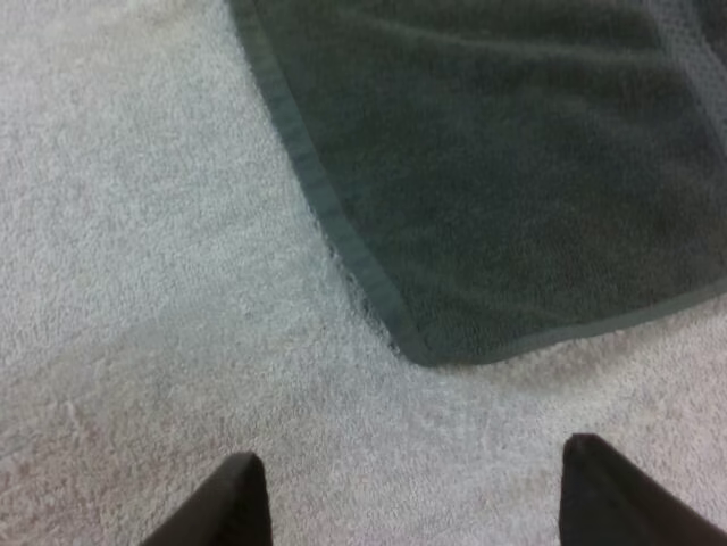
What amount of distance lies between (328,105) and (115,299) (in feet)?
0.425

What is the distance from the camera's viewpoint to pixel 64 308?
302 mm

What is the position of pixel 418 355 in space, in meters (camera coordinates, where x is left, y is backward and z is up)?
(-0.018, -0.304, -0.031)

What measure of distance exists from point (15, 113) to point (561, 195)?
0.251 metres

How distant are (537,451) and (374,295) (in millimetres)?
98

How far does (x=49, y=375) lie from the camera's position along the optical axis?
297 mm

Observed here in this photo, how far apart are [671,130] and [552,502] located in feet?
0.583

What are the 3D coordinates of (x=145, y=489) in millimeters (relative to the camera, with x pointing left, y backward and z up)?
(97, -291, -85)

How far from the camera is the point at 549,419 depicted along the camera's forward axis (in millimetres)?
302

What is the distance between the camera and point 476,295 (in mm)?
309

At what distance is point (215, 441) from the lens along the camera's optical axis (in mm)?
296

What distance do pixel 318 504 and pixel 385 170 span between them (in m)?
0.150

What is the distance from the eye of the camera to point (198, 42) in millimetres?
323

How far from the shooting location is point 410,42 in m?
0.328

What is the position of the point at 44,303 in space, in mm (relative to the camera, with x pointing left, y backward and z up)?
(144, -302, -8)

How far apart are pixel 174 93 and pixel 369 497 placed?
0.658ft

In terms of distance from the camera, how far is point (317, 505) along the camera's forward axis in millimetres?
293

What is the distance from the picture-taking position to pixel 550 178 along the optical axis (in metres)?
0.319
